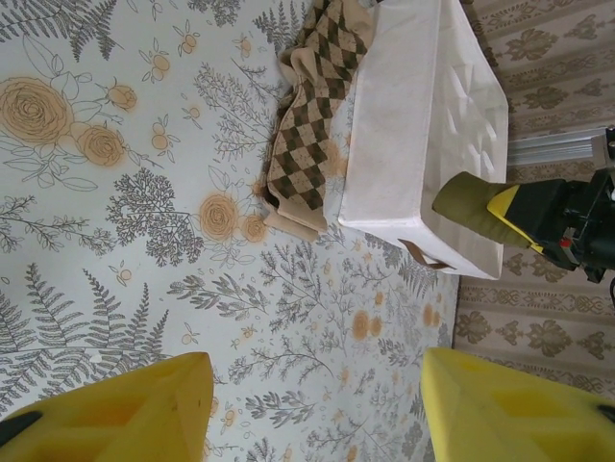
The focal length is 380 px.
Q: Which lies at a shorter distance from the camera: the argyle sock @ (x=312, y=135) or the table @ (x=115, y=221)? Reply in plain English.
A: Closer: the table
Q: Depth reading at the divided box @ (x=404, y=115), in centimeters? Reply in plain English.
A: 42.2 centimeters, roughly.
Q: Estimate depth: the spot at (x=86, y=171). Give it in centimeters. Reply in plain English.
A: The spot at (x=86, y=171) sits about 24.6 centimeters away.
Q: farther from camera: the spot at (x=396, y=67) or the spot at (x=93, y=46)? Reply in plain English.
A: That's the spot at (x=396, y=67).
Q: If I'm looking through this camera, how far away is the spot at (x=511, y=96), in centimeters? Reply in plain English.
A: I'd estimate 70.4 centimeters.
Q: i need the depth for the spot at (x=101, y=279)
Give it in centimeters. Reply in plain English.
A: About 25.2 centimeters from the camera.
